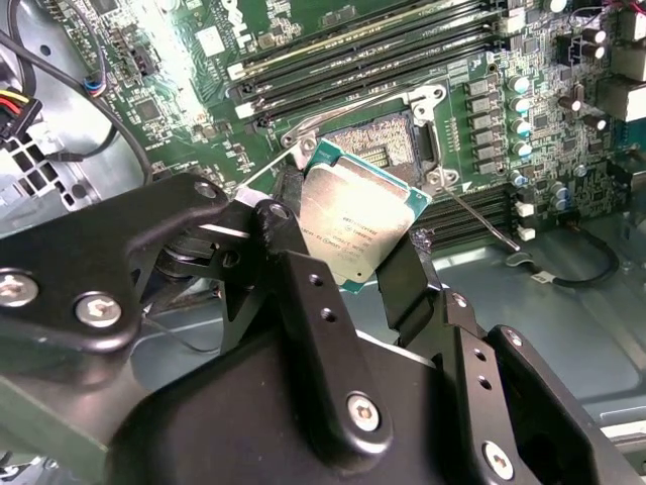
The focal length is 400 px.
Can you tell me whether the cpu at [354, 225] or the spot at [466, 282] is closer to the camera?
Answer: the cpu at [354, 225]
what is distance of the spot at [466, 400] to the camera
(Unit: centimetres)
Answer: 7.7 centimetres
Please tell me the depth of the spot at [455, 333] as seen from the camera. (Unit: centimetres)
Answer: 9.8 centimetres
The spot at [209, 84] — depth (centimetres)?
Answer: 23.3 centimetres
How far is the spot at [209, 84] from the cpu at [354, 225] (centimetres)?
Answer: 14.4 centimetres
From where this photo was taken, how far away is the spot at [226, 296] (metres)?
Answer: 0.115 metres
